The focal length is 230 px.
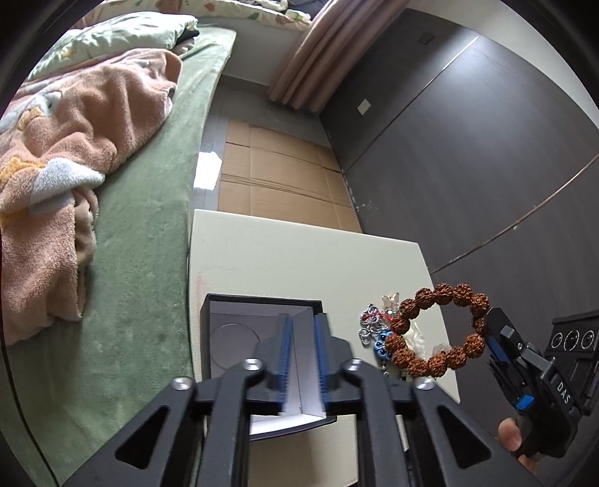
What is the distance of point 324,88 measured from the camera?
1264 mm

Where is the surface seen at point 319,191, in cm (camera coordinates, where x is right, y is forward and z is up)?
(9.3, 112.1, 34.9)

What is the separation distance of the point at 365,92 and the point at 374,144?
1.404 feet

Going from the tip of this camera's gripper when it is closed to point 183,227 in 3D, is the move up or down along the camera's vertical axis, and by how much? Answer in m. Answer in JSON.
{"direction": "up", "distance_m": 0.073}

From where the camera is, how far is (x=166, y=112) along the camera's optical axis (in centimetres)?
27.1

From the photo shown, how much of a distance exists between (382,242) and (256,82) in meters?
1.55

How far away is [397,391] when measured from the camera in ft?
0.22

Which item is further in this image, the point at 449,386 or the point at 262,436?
the point at 449,386

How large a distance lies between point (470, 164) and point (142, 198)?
93.7cm

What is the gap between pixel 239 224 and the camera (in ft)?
0.91

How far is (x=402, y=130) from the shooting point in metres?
0.89

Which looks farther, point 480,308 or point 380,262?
point 380,262

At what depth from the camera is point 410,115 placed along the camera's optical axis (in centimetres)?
83.8

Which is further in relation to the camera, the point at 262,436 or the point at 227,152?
the point at 227,152

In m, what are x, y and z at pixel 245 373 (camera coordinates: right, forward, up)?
(-0.020, 0.075, -0.041)

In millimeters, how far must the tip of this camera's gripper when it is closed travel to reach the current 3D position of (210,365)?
82

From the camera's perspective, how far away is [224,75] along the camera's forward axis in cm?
112.1

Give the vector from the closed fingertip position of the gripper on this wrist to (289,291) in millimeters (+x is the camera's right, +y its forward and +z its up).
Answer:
(-14, 140, -1)

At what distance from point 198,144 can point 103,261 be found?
0.25 metres

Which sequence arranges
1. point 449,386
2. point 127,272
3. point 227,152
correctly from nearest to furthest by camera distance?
1. point 127,272
2. point 449,386
3. point 227,152

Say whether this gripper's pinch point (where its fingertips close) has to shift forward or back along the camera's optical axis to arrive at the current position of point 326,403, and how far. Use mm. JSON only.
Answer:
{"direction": "back", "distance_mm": 63}

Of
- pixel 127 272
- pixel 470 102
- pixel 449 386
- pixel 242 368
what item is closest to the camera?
pixel 242 368

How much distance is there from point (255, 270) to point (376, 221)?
2.980 ft

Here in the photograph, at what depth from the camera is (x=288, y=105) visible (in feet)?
4.70

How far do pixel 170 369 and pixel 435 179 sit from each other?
97.3cm

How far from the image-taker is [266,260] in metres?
0.27

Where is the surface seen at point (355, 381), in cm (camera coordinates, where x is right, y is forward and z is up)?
(2.0, 7.3, -4.3)
